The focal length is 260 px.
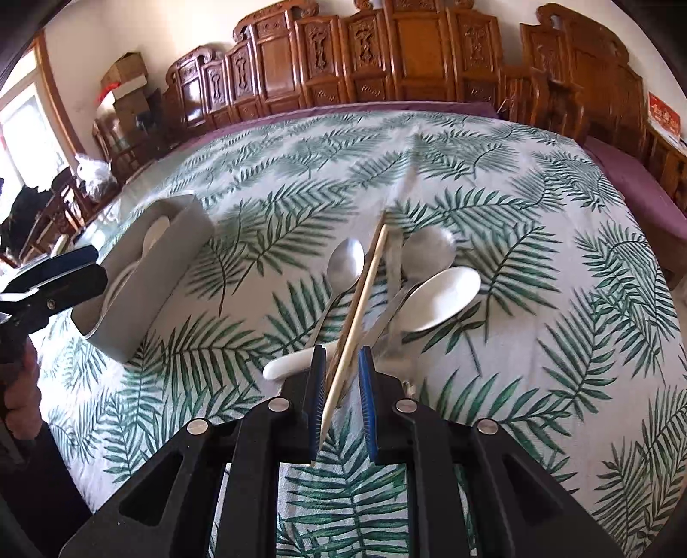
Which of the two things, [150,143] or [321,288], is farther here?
[150,143]

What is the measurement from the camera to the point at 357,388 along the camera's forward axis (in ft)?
0.497

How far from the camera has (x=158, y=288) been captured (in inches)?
8.72

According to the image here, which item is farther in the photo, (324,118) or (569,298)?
(324,118)

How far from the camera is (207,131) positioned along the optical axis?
1.310 m

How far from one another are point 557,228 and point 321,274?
23.8 cm

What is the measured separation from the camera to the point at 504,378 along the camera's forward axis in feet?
0.438

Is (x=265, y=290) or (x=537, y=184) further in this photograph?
(x=537, y=184)

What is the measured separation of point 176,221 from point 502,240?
0.314 metres

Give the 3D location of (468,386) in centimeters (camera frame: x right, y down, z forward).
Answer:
(7.5, 5.8, 13.7)

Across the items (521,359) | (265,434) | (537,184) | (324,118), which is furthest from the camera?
(324,118)

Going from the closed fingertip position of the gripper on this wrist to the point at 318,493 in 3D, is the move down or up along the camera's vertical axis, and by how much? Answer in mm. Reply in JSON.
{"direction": "down", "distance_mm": 77}

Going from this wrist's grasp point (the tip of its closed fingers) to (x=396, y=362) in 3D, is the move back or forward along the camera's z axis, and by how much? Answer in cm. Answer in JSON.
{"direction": "forward", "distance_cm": 2.4}

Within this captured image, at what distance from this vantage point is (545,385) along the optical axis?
12.2cm

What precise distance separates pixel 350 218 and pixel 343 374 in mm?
158

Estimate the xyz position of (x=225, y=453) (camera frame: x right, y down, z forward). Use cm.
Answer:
(-3.4, 4.8, 6.0)

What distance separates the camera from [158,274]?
8.64 inches

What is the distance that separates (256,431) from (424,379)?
0.364 ft

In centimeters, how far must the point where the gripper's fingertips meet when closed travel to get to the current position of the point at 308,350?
4.1

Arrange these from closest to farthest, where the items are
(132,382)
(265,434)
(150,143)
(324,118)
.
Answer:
(265,434), (132,382), (324,118), (150,143)

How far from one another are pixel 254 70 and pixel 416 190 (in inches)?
54.49

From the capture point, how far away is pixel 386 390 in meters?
0.090

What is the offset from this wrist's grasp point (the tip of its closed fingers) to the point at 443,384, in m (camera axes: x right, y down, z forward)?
(0.059, 0.020, 0.012)

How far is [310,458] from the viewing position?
6.4cm

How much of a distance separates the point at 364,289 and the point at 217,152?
1.884ft

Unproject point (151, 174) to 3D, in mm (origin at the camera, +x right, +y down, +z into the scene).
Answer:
(-618, -375, 635)

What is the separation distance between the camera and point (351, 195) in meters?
0.274
